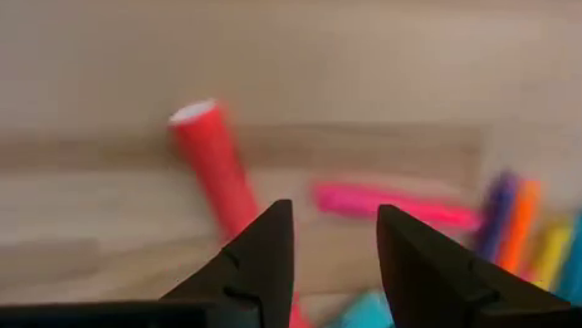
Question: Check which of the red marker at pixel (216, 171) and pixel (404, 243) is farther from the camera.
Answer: red marker at pixel (216, 171)

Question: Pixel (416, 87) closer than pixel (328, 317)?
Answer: Yes.

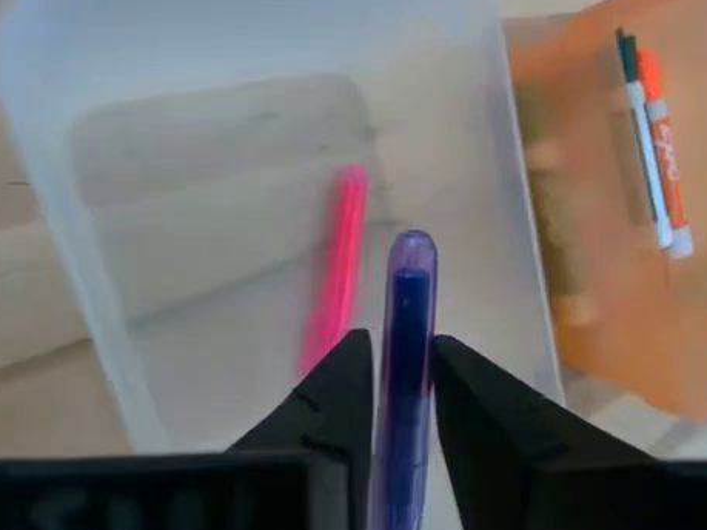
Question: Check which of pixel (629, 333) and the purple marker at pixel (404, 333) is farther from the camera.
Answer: pixel (629, 333)

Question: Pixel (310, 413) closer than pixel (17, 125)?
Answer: Yes.

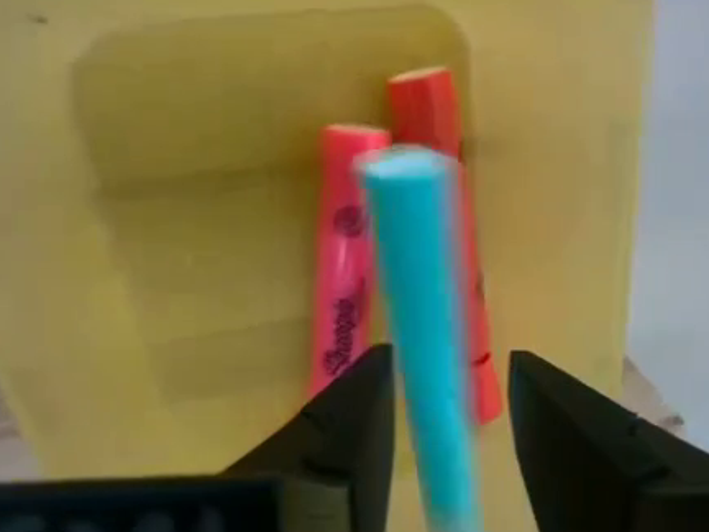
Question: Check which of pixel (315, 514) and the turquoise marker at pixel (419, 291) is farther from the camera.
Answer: turquoise marker at pixel (419, 291)

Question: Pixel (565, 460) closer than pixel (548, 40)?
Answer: Yes.

